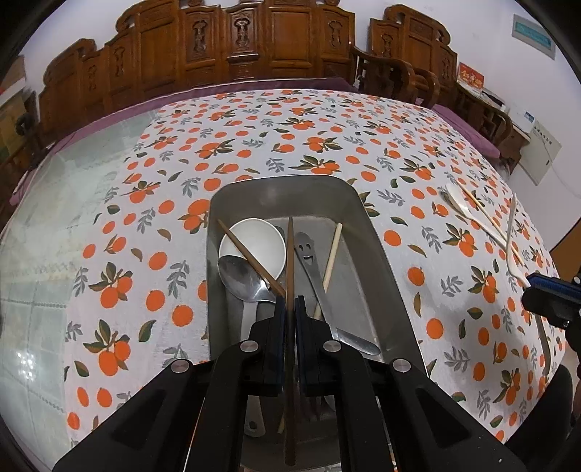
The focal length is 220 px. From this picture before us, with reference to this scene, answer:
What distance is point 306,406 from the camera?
0.130 metres

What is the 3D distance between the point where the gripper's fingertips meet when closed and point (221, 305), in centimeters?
5.2

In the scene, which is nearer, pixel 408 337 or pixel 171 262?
pixel 408 337

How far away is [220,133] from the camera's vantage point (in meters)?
0.330

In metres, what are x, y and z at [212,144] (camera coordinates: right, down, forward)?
(-0.121, -0.161, 0.310)

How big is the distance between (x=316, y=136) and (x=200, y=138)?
194 millimetres

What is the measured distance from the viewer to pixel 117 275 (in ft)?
0.595

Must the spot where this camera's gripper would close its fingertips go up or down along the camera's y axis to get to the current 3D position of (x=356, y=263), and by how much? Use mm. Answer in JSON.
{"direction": "up", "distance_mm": 20}

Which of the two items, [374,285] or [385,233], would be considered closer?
[374,285]

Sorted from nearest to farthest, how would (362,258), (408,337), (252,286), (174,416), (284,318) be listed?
(174,416) → (284,318) → (408,337) → (252,286) → (362,258)

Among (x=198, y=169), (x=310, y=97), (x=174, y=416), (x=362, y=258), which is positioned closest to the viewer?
(x=174, y=416)

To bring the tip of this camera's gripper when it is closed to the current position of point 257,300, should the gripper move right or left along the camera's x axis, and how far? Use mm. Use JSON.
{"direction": "left", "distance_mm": 24}

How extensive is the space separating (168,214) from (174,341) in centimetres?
14.3

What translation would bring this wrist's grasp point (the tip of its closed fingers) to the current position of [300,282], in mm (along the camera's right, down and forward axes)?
(9, -5, 56)

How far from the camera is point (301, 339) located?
0.086m

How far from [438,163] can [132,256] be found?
0.495 m

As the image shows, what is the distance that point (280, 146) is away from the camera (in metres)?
0.309

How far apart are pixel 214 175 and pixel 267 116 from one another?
0.194m

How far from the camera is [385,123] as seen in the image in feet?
1.310

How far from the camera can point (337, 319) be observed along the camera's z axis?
17.2 cm

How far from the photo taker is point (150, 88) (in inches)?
31.11

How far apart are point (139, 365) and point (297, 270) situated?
0.541ft

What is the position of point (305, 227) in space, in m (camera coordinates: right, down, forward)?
(0.015, -0.019, 0.218)

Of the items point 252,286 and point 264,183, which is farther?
point 264,183

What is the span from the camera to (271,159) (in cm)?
28.8

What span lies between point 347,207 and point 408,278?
0.093 m

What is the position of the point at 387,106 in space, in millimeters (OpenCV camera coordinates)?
(263, -379, 474)
